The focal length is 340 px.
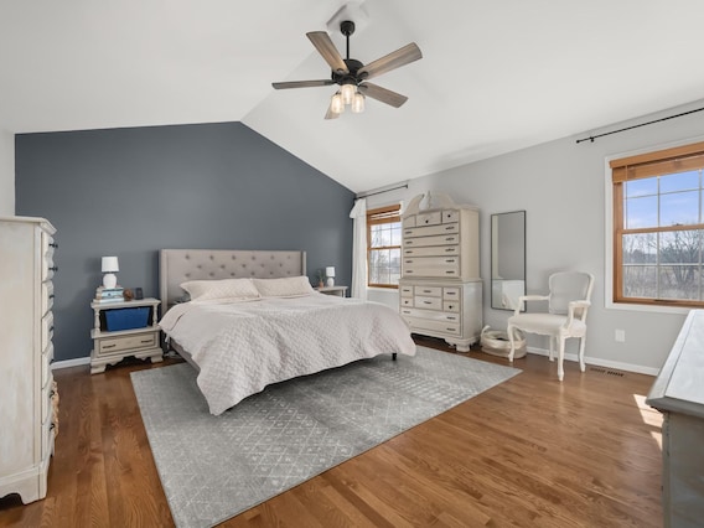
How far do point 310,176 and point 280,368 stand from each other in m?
3.74

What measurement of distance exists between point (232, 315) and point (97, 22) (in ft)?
7.18

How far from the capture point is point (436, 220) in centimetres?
450

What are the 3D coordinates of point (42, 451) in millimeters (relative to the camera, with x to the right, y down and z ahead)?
(-1509, 914, 1575)

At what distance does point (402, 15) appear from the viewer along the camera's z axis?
2.75 meters

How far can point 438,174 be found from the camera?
5.04 m

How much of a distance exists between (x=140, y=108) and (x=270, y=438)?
352 cm

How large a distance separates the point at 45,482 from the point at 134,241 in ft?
9.71

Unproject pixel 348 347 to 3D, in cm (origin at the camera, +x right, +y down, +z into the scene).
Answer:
(-4, 76, 306)

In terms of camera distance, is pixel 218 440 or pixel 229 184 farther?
pixel 229 184

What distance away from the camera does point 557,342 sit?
11.5 ft

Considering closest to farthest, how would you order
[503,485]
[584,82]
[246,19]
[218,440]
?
1. [503,485]
2. [218,440]
3. [246,19]
4. [584,82]

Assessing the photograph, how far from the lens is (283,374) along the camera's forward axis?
2.63 metres

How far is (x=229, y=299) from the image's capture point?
3.78 m

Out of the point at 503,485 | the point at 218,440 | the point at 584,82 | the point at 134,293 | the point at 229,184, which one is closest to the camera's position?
the point at 503,485

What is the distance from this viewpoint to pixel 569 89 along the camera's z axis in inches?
123

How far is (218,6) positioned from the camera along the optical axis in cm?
229

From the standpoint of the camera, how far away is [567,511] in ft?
4.99

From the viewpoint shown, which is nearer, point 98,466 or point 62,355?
point 98,466

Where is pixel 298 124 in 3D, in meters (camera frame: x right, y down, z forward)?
(-0.75, -1.92, 4.59)

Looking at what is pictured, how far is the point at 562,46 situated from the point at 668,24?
616 millimetres

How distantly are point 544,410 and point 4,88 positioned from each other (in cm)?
480

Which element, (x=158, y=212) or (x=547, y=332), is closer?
(x=547, y=332)
